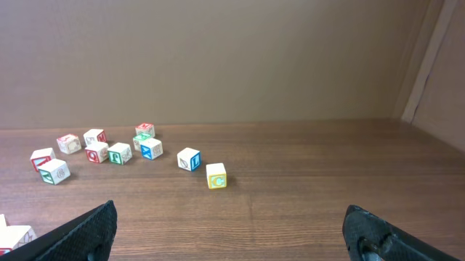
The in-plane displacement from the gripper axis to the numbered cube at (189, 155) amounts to 8 cm to the left and 15 cm down.
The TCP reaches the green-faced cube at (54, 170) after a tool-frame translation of 30 cm to the left, 15 cm down and 26 cm forward.
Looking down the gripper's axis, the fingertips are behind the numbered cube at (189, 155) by 30 cm.
